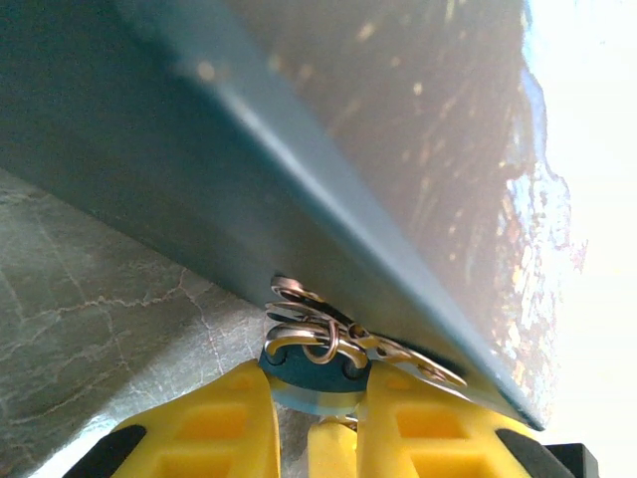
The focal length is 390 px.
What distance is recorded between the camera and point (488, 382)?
2.83 inches

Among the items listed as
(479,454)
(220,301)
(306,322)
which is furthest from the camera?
(220,301)

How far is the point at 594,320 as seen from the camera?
1.739 feet

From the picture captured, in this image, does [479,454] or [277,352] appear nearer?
[479,454]

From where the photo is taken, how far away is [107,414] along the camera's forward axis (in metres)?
0.089

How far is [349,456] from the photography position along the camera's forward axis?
11.1 centimetres

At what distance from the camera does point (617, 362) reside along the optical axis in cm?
51.4

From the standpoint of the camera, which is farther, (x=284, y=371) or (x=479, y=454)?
(x=284, y=371)

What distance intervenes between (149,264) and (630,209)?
24.41 inches

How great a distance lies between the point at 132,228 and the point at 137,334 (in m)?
0.029

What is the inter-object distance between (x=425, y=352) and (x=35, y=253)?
0.251 feet

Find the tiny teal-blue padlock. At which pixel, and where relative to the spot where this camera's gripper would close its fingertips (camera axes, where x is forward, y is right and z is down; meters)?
(300, 365), offset (-0.007, -0.004, -0.007)

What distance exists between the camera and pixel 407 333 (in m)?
0.067

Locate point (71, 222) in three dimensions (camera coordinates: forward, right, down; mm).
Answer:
(79, -49, -4)

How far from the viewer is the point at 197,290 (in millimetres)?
104

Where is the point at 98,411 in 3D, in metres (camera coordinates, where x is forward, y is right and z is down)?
(0.088, -0.049, 0.039)

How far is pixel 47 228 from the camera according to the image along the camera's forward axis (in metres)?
0.075

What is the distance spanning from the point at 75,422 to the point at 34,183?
2.03 inches
